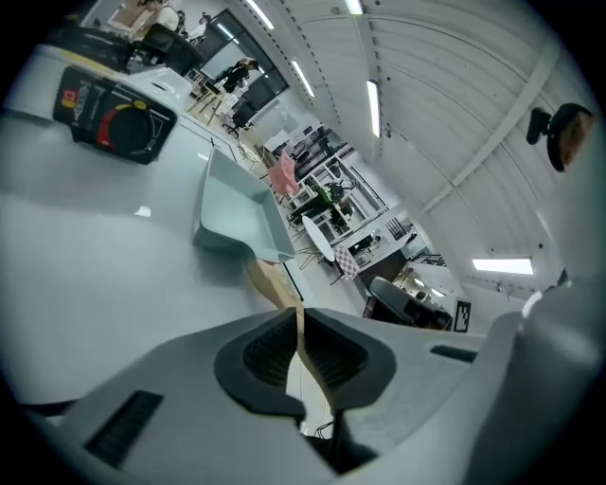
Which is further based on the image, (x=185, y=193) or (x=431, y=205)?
(x=431, y=205)

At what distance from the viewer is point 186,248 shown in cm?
12.6

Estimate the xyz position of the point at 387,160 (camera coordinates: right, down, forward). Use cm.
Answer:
(222.9, -208.6, 309.3)

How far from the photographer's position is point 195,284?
0.116 m

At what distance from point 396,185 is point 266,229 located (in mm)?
4127

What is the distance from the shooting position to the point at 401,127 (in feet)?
6.153

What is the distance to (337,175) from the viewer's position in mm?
3534

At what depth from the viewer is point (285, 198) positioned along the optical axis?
3449mm

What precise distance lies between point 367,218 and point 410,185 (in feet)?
4.534

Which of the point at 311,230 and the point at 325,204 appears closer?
the point at 311,230

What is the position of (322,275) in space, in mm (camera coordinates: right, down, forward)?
(409, 685, 2771)

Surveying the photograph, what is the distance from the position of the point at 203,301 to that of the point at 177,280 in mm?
30

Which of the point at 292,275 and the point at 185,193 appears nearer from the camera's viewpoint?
the point at 185,193

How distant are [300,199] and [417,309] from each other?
355.6 cm

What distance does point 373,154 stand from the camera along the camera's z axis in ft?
10.784

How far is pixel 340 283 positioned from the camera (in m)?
3.357

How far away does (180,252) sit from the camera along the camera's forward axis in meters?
0.118

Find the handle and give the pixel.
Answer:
(269, 282)
